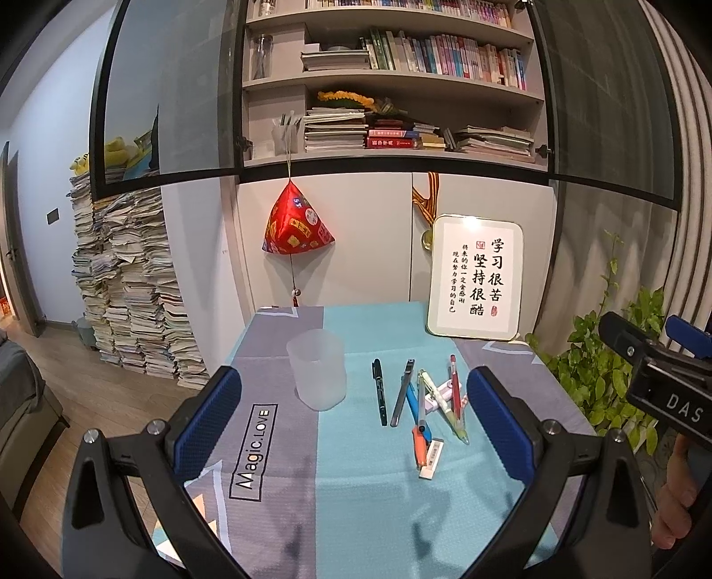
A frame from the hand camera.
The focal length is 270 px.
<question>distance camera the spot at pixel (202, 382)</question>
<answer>104.7cm</answer>
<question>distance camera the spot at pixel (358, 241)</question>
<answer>79.8cm</answer>
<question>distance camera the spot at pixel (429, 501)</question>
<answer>22.5cm</answer>
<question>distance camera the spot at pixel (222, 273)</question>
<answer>76.7cm</answer>
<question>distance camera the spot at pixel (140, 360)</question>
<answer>105.0cm</answer>
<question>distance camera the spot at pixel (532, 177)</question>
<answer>72.5cm</answer>
